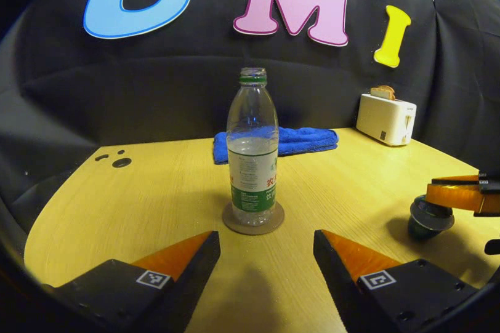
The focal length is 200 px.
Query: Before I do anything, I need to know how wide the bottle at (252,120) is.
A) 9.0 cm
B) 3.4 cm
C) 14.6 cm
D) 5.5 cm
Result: D) 5.5 cm
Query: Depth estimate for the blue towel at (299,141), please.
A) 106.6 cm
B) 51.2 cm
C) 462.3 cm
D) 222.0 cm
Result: B) 51.2 cm
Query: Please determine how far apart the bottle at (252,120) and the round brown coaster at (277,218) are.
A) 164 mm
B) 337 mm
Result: A) 164 mm
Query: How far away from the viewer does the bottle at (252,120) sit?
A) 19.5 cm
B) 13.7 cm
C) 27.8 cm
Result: A) 19.5 cm
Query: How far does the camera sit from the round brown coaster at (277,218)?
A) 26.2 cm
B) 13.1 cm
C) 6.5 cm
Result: A) 26.2 cm
